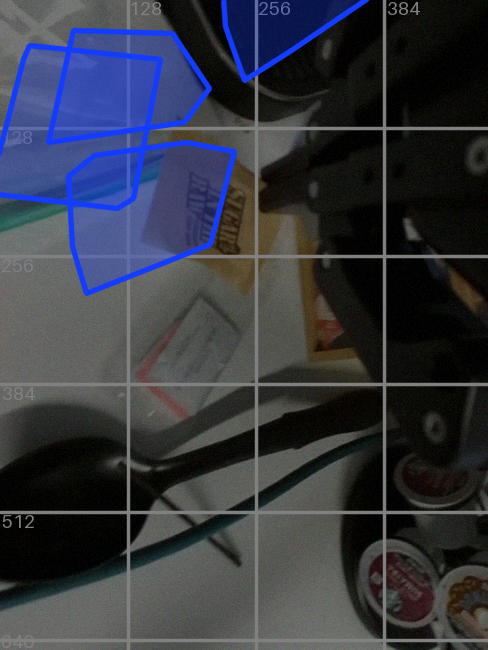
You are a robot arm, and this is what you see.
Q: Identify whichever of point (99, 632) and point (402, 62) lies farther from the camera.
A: Point (99, 632) is further.
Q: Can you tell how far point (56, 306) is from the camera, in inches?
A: The depth is 11.2 in.
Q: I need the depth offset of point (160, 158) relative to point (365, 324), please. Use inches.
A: 8.6 in farther.
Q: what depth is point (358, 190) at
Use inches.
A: Approximately 3.9 in.
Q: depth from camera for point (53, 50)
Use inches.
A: About 11.7 in from the camera.
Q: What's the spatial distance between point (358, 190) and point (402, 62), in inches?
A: About 1.0 in apart.
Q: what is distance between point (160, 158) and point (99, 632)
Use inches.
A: Straight line: 10.9 in.
